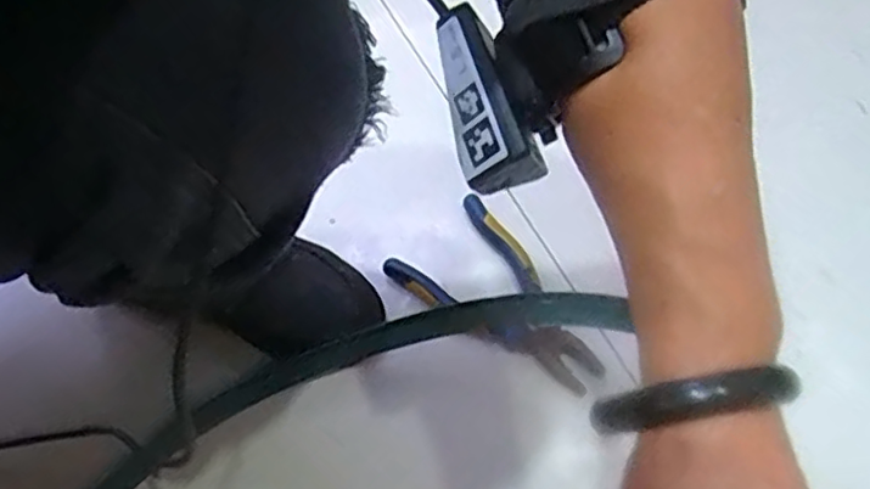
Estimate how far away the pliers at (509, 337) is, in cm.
60.1
